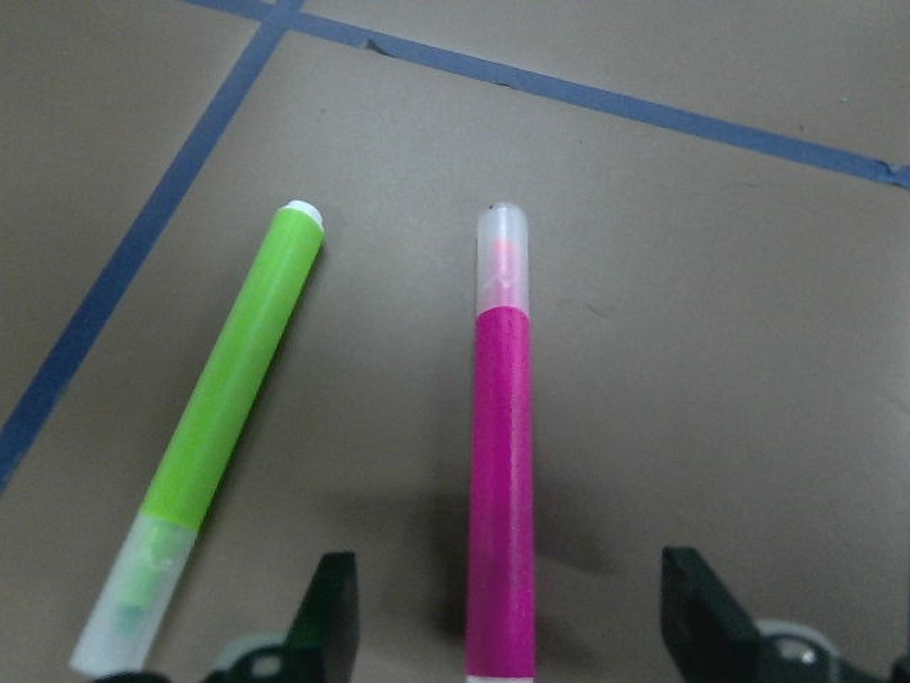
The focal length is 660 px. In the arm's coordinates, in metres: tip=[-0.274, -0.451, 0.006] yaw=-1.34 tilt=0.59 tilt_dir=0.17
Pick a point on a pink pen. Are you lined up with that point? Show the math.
Pink pen: pixel (501, 537)
Spot straight below the gripper: (506, 579)
Gap right in the image ≈ -0.001 m
Gap up in the image ≈ 0.008 m
Image right, in the arm's axes = (cos(yaw), sin(yaw)) = (cos(-1.34), sin(-1.34)) = (0.229, -0.973)
Image up, in the arm's axes = (-sin(yaw), cos(yaw)) = (0.973, 0.229)
Move = gap right · image right + gap up · image up = -0.001 · (0.229, -0.973) + 0.008 · (0.973, 0.229) = (0.008, 0.003) m
Goal = tip + move = (-0.274, -0.451) + (0.008, 0.003) = (-0.266, -0.448) m
Distance to move = √(0.008² + 0.003²) = 0.009 m
Lined up (within 0.02 m)? 0.009 < 0.02, so yes
